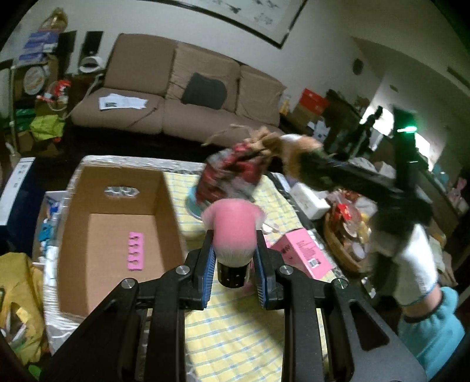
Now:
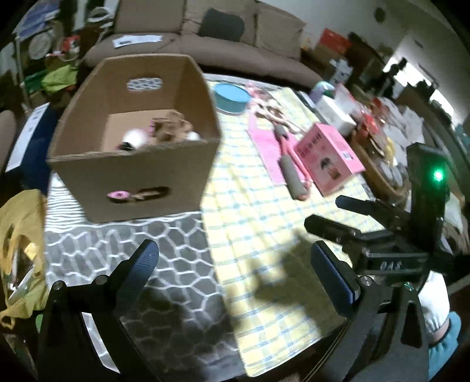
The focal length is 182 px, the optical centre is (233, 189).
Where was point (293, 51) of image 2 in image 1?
[272, 117]
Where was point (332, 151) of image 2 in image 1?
[298, 262]
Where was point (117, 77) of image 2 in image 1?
[96, 184]
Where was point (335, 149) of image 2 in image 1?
[301, 260]
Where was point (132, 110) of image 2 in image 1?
[112, 213]
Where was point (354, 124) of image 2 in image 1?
[328, 207]
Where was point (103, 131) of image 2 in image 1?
[86, 237]
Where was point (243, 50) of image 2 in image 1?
[223, 121]
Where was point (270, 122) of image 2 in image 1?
hidden
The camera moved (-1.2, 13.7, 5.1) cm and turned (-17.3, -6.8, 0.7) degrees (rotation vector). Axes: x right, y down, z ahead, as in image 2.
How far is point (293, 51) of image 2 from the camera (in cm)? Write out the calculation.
In image 1: (272, 117)
Lens distortion: too large to triangulate
Depth by eye ≈ 137.7 cm
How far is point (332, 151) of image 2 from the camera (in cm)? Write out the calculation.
In image 1: (298, 262)
Lens distortion: too large to triangulate
Depth by eye ≈ 35.8 cm
